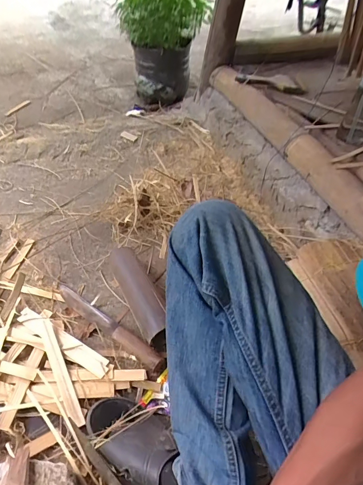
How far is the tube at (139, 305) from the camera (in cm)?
79.7
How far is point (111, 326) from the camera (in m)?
0.747
